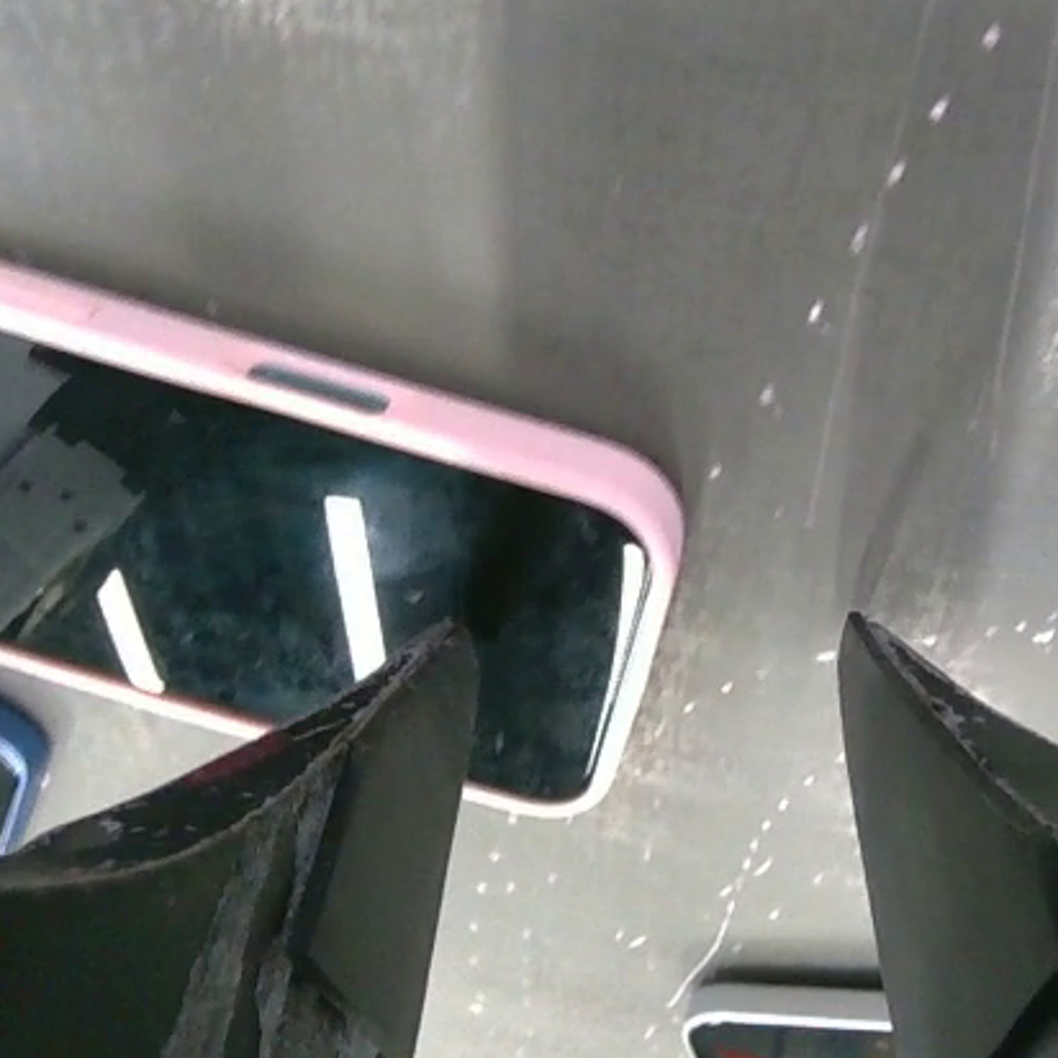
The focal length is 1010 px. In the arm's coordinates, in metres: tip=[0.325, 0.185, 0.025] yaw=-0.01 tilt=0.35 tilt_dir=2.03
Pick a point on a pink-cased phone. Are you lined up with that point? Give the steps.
Pink-cased phone: pixel (57, 314)
Spot straight below the gripper: (658, 639)
Error right in the picture: about -0.081 m
Error up in the picture: about 0.046 m
Picture right, in the arm's axes = (cos(yaw), sin(yaw)) = (cos(-0.01), sin(-0.01)) = (1.000, -0.010)
Picture up, in the arm's axes = (-sin(yaw), cos(yaw)) = (0.010, 1.000)
Move = error right * picture right + error up * picture up = -0.081 * (1.000, -0.010) + 0.046 * (0.010, 1.000) = (-0.081, 0.047) m
New position = tip + move = (0.325, 0.185) + (-0.081, 0.047) = (0.244, 0.232) m
Length of the move = sqrt((-0.081)^2 + 0.047^2) = 0.094 m
Lined up (within 0.02 m)? 0.094 >= 0.02, so no
